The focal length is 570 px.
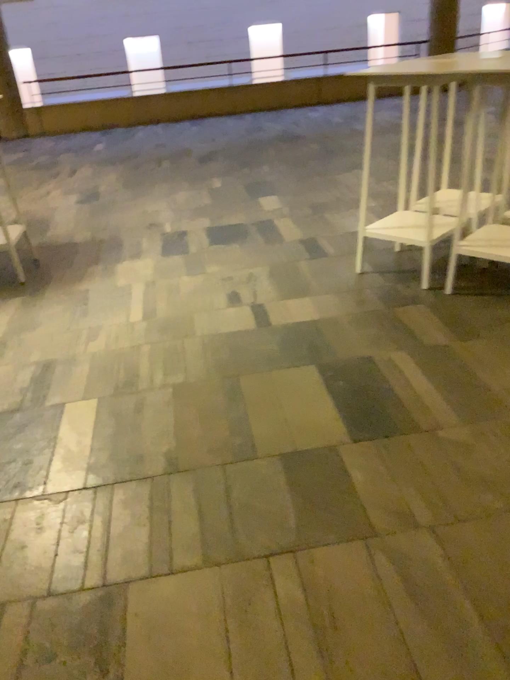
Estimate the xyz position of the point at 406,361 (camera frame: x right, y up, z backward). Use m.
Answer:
(0.72, -0.13, -2.66)

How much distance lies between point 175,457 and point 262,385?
569mm

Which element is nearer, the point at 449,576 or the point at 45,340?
the point at 449,576

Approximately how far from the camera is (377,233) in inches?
136

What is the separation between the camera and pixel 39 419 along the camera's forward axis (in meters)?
2.50

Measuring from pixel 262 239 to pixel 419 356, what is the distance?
6.49 ft

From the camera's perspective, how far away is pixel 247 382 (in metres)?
2.62

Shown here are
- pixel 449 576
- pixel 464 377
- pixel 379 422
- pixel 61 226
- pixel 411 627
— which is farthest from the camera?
pixel 61 226

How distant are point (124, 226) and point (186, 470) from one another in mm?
3213

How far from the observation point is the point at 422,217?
360 centimetres

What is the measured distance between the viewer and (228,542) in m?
1.81

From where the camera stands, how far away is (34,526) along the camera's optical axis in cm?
195

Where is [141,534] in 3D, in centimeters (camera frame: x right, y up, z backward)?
(-37, -67, -187)

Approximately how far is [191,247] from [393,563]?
308 centimetres

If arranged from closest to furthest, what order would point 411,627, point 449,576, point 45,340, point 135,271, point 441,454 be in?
1. point 411,627
2. point 449,576
3. point 441,454
4. point 45,340
5. point 135,271

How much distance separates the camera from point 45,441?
2365mm

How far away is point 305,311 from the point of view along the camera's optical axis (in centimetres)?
322

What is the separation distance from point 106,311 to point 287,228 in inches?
67.4

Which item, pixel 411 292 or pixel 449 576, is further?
pixel 411 292

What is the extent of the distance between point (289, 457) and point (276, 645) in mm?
748

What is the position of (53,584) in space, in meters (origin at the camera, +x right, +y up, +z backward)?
(-0.61, -0.77, -1.73)

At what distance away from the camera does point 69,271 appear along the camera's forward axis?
4102 mm

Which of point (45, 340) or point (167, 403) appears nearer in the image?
point (167, 403)
